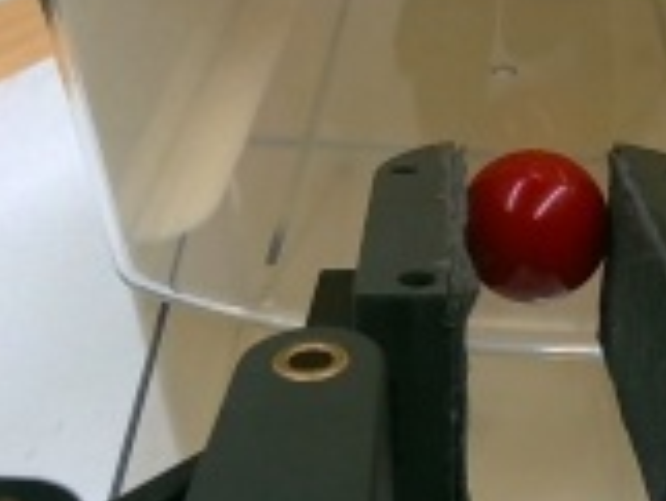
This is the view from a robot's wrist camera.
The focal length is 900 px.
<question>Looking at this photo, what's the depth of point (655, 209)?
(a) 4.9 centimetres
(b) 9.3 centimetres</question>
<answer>b</answer>
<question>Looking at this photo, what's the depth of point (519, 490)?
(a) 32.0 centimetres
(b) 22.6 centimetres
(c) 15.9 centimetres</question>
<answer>b</answer>
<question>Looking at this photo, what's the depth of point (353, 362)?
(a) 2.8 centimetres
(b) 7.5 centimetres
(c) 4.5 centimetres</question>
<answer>b</answer>
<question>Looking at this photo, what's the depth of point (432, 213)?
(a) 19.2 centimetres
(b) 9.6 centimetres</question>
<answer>b</answer>
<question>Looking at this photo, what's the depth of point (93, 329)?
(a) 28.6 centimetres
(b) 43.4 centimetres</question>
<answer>a</answer>
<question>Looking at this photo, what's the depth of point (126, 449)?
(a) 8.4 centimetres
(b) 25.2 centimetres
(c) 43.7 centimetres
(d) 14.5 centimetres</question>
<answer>b</answer>
